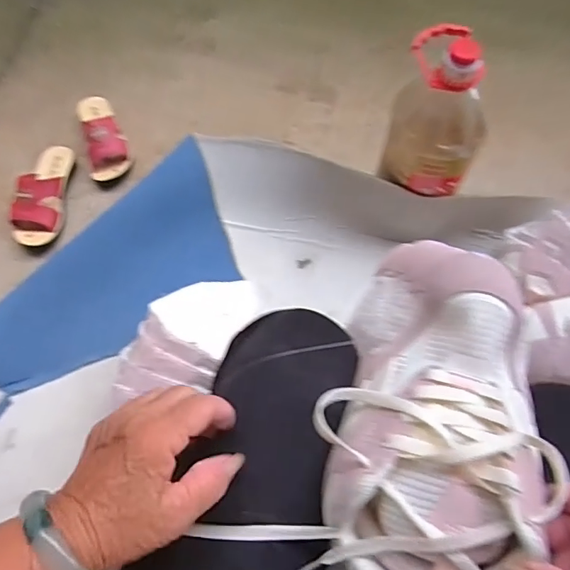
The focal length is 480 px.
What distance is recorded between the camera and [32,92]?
42.40 inches

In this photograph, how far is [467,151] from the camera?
73.1 cm

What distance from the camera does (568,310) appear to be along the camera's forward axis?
2.394 ft

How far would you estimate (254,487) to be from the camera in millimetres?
316

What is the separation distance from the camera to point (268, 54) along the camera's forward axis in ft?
3.766

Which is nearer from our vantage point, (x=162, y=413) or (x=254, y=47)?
(x=162, y=413)

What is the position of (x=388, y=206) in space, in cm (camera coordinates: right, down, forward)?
(18.5, -13.9, 85.8)

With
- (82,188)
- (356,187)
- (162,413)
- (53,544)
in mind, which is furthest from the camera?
(82,188)

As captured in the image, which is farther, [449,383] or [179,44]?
[179,44]

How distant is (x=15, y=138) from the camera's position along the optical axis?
1.028m

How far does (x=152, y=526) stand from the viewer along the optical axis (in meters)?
0.253

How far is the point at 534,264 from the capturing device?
783 mm

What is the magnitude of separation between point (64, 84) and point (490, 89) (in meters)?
1.079

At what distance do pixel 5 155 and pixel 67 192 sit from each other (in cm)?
18.8

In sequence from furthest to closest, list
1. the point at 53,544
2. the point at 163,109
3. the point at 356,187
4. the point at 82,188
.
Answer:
the point at 163,109 > the point at 82,188 > the point at 356,187 > the point at 53,544

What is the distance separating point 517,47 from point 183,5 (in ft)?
2.872

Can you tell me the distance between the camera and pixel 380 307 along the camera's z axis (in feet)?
1.348

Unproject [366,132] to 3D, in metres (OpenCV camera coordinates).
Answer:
(0.173, -0.324, 1.029)

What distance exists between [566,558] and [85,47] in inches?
51.04

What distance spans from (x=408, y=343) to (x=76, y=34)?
1202mm

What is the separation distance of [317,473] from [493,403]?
124 mm

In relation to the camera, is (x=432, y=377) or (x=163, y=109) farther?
(x=163, y=109)

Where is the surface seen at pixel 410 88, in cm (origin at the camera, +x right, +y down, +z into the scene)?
(19.5, -30.7, 75.3)
